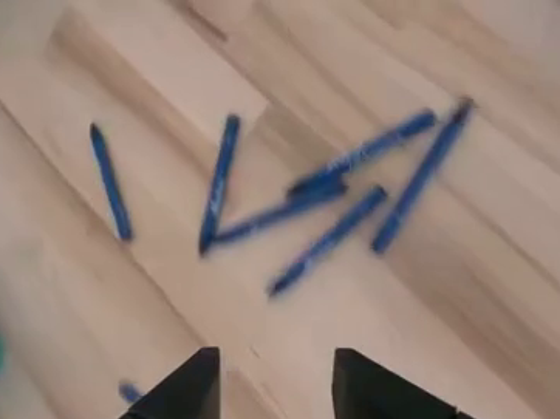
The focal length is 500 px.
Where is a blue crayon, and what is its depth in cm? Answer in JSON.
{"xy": [421, 122], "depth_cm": 25.6}
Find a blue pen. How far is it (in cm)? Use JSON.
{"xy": [367, 206], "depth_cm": 26.9}
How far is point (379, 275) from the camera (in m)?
0.27
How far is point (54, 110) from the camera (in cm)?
36.6
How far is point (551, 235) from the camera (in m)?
0.24
